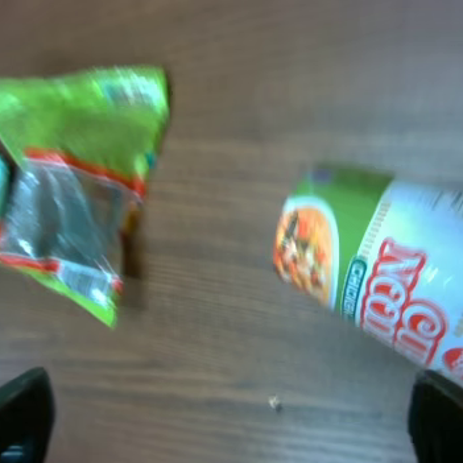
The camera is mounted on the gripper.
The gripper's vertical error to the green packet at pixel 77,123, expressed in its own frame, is 21 mm up.
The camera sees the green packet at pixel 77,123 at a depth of 287 mm.
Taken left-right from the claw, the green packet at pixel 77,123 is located 104 mm to the left.
